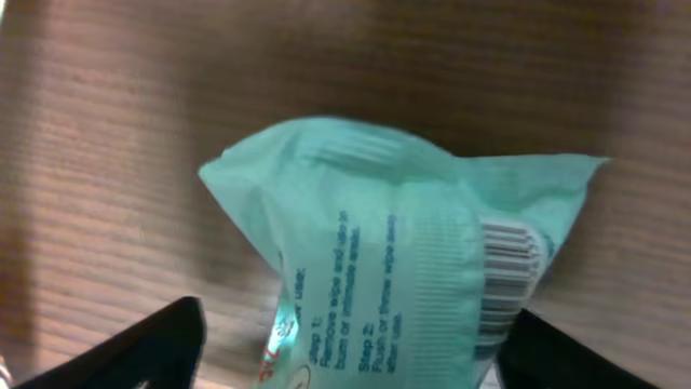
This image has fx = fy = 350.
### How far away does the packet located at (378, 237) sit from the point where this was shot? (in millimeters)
About 58 mm.

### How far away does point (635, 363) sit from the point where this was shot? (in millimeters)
About 102 mm.

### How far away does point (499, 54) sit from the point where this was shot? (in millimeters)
About 82 mm.

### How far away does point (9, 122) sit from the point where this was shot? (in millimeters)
About 102 mm.

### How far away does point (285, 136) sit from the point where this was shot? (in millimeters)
About 69 mm.

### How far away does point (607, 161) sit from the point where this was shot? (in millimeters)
About 87 mm.

